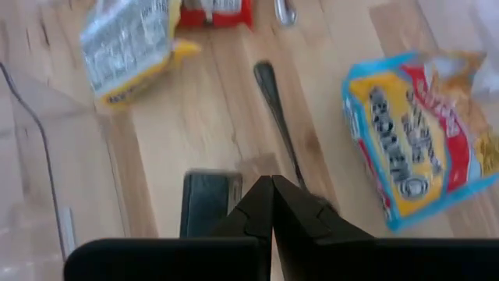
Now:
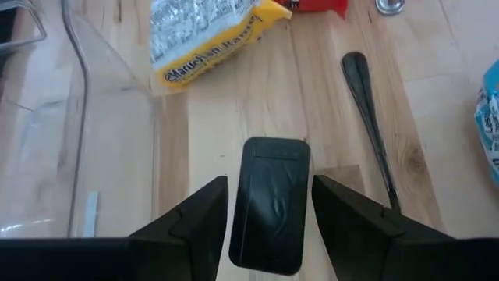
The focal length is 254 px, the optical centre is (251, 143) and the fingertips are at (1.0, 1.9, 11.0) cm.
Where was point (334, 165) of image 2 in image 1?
[257, 155]
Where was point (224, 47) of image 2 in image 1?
[153, 75]
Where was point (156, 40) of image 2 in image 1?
[92, 70]
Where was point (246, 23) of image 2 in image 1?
[167, 61]
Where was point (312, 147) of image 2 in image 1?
[239, 144]
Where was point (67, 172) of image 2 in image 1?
[35, 195]
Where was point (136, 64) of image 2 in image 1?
[77, 90]
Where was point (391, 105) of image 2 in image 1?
[294, 103]
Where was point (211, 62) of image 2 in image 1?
[146, 84]
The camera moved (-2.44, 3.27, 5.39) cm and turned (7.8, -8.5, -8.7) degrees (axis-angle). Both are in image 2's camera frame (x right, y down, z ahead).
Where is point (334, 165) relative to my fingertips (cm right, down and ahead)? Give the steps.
In image 1: (257, 155)
Lens distortion: small
Without the rotation = (257, 155) rotated by (-7.8, 8.5, 8.7) degrees = (291, 194)
Shift in x = 291 - 334 = -43 px
Pixels from centre = 291 - 251 = 40 px
Depth = (focal length * move right - pixels from centre * move ahead) / shift = (254 * (-2.44) - 40 * 5.39) / (-43) = (-619.76 - 215.6) / (-43) = -835.36 / (-43) = 19.4 cm
Right of the camera = (x - centre x) * depth / focal length = (334 - 251) * 19.4 / 254 = 6.3 cm
Down from the camera = (y - centre y) * depth / focal length = (165 - 143) * 19.4 / 254 = 1.7 cm
Offset = (right, down, depth) - fingertips = (6.3, 1.7, 19.4) - (1.0, 1.9, 11.0) = (5.3, -0.2, 8.4) cm
Is that point where the fingertips would close? no
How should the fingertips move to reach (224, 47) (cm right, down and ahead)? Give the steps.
In image 1: (153, 75)
Lens distortion: small
Without the rotation = (153, 75) rotated by (-7.8, 8.5, 8.7) degrees = (204, 103)
Shift in y = 103 - 47 = 56 px
Pixels from centre = 103 - 143 = -40 px
Depth = (focal length * move down - pixels from centre * move ahead) / shift = (254 * 3.27 - (-40) * 5.39) / 56 = (830.58 - (-215.6)) / 56 = 1046.18 / 56 = 18.7 cm
Right of the camera = (x - centre x) * depth / focal length = (224 - 251) * 18.7 / 254 = -2.0 cm
Down from the camera = (y - centre y) * depth / focal length = (47 - 143) * 18.7 / 254 = -7.1 cm
Offset = (right, down, depth) - fingertips = (-2.0, -7.1, 18.7) - (1.0, 1.9, 11.0) = (-3.0, -9.0, 7.7) cm
Is that point where the fingertips would close? no
